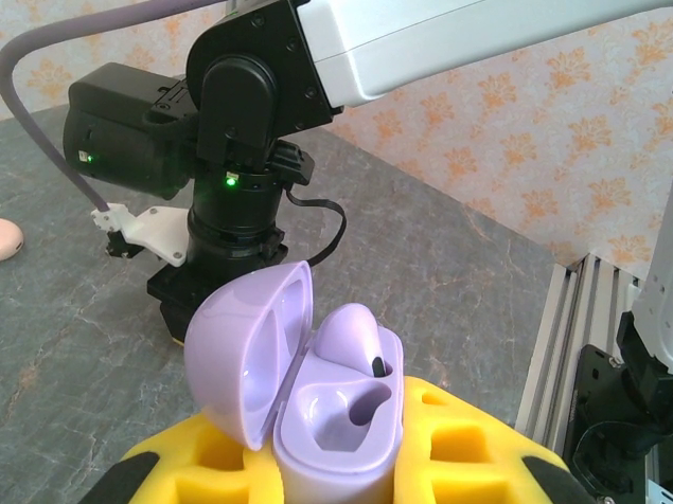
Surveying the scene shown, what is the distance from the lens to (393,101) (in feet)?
2.316

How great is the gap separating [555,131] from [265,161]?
529 millimetres

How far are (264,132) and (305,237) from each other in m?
0.316

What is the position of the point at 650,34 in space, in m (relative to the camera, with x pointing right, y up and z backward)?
(0.376, 0.261, -0.500)

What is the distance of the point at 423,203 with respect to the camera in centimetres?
63.9

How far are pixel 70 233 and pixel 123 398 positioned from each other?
201 mm

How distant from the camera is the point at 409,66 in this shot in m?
0.192

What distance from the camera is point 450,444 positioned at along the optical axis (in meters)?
0.072

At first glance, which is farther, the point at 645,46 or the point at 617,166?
the point at 617,166

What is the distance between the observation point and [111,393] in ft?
1.065

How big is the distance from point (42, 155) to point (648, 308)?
0.643m

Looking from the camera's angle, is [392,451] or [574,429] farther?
[574,429]

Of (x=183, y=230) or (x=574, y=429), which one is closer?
(x=183, y=230)

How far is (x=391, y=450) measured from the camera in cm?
6.4

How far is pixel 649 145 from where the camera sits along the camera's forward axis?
21.76 inches

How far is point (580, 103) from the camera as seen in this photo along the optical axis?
22.42 inches

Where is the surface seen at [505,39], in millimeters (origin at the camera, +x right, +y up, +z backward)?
(74, 94, -183)
